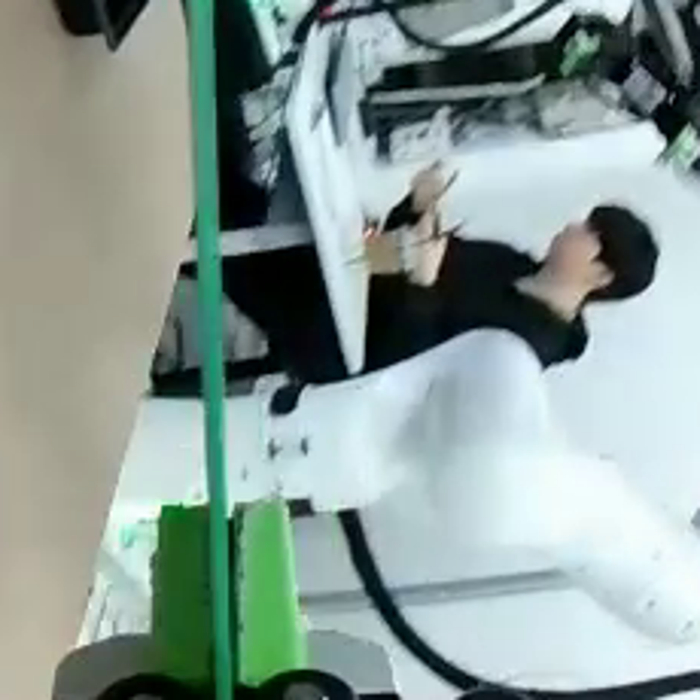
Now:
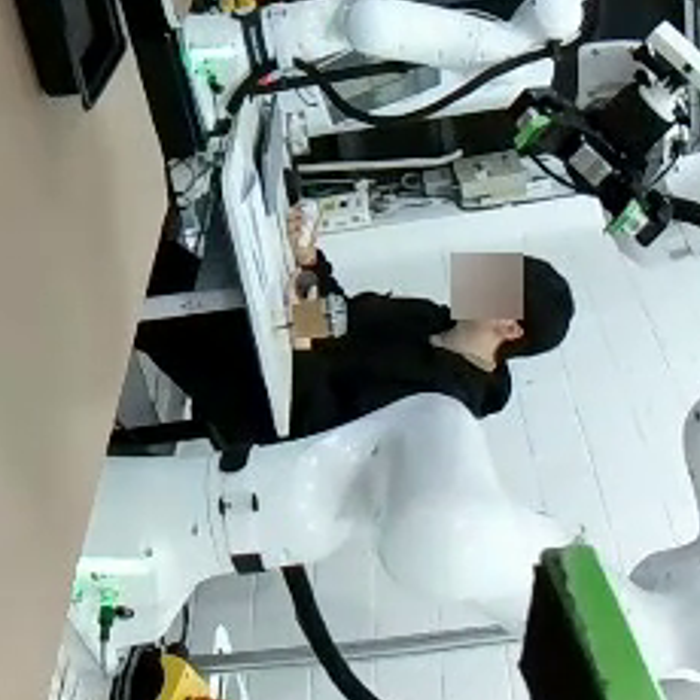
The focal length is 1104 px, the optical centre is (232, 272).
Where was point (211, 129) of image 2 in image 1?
[277, 61]
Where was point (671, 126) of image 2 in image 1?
out of view
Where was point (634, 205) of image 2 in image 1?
[689, 132]
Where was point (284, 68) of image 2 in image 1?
out of view
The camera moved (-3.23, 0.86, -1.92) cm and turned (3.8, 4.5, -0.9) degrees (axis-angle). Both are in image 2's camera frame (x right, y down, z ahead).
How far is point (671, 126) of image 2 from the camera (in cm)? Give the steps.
In image 1: out of view, so can't triangulate
Depth ≈ 87.3 cm
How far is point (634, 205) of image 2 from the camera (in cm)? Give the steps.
In image 1: (689, 132)
Lens distortion: too large to triangulate
Depth ≈ 85.1 cm
